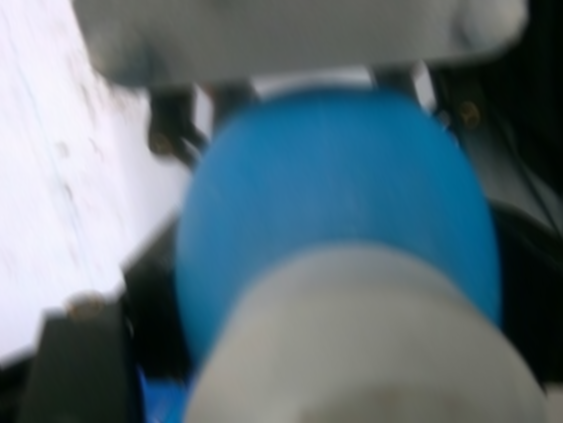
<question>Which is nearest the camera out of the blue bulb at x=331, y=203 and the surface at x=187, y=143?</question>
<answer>blue bulb at x=331, y=203</answer>
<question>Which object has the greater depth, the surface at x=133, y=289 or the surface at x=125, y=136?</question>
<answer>surface at x=125, y=136</answer>
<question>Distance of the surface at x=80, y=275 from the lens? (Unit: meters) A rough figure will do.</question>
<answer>0.31</answer>
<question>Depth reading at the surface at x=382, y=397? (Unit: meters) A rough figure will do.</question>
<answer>0.04</answer>
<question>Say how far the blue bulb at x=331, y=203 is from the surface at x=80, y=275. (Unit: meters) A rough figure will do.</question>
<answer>0.30</answer>
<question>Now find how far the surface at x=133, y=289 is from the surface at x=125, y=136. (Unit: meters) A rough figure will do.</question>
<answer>0.24</answer>
